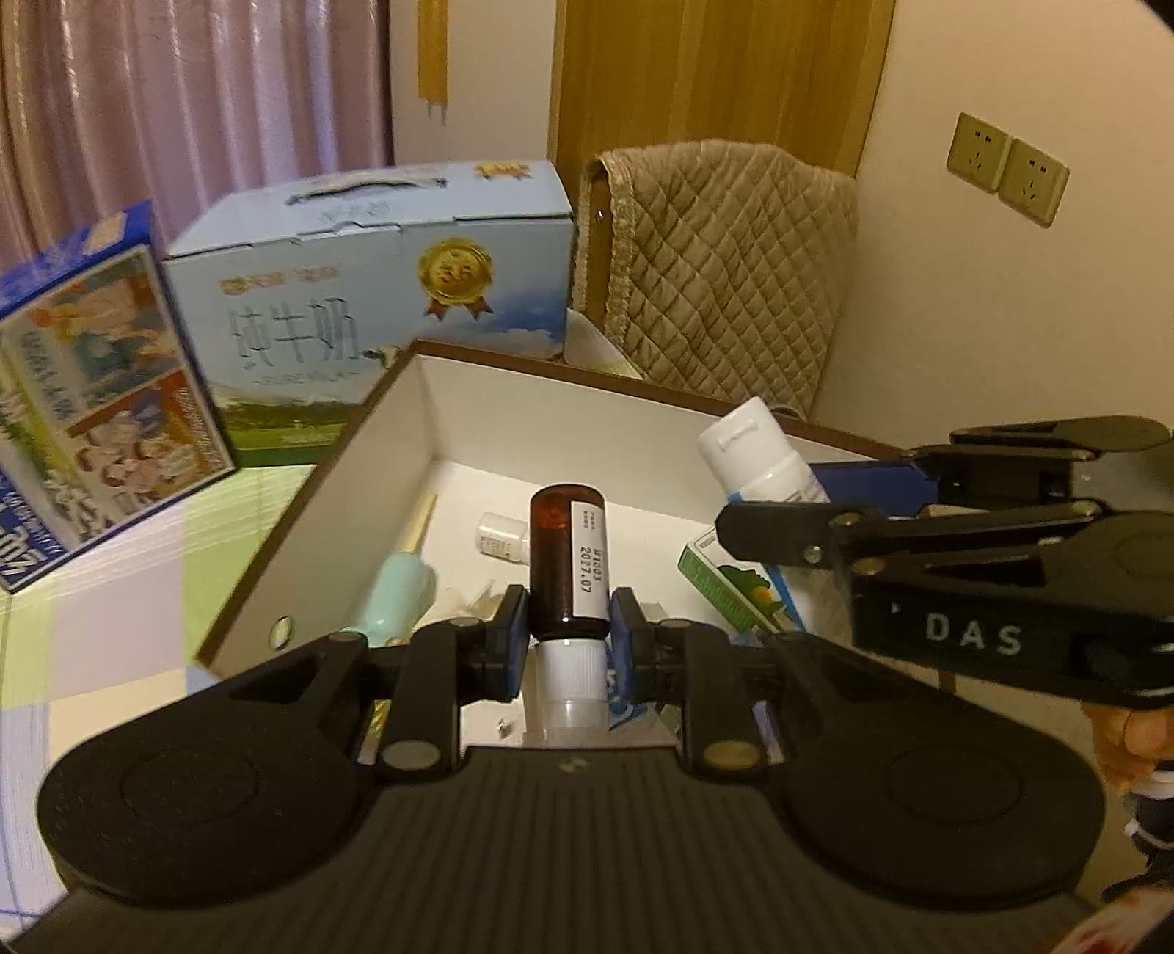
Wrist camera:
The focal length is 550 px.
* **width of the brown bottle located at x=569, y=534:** 2.1 cm.
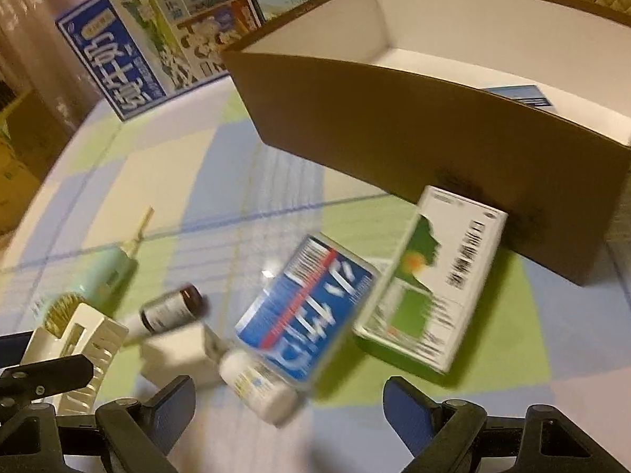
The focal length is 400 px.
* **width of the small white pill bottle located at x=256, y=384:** 2.5 cm.
